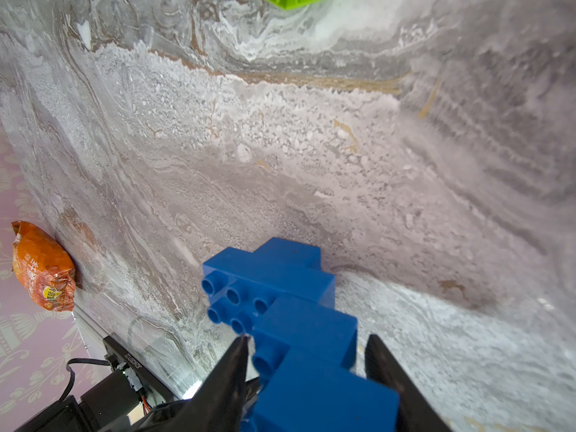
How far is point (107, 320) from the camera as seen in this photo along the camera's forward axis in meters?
0.436

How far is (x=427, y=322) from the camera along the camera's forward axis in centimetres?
10.9

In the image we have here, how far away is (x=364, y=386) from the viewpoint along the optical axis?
0.066 metres

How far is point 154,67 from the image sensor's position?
0.540ft

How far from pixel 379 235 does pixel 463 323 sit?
4.9cm

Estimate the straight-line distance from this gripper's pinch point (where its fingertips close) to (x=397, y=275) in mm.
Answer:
52

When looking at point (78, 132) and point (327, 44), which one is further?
point (78, 132)

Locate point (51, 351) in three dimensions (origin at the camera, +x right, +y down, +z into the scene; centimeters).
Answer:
(-52.5, 28.1, 58.3)

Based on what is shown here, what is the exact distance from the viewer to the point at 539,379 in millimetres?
89

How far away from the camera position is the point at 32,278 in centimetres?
43.3

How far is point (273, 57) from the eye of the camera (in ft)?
0.371

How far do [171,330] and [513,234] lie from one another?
31.7 centimetres

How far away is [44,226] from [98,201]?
30.5cm

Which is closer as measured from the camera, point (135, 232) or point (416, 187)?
point (416, 187)

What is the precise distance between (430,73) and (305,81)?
5.0 cm

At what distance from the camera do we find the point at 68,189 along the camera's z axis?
0.343 m

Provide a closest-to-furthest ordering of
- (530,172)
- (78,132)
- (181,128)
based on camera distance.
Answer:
1. (530,172)
2. (181,128)
3. (78,132)

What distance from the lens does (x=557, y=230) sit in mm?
74

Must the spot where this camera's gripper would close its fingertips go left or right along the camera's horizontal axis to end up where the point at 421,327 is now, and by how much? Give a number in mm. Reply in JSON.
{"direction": "right", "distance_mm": 56}

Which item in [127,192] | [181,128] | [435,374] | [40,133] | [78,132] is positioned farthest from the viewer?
[40,133]

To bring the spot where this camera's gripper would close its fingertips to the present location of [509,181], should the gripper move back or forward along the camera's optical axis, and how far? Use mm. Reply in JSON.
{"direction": "back", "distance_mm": 19}

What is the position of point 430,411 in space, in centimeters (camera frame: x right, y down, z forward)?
(3.7, 4.7, 6.1)

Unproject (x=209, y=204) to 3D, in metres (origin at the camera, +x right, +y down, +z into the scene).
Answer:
(-0.055, -0.008, 0.175)

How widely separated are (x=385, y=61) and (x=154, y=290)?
29.7 centimetres

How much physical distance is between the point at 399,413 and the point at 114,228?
324 mm

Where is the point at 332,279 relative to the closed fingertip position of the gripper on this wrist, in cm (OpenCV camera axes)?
(1.3, -2.3, 1.2)
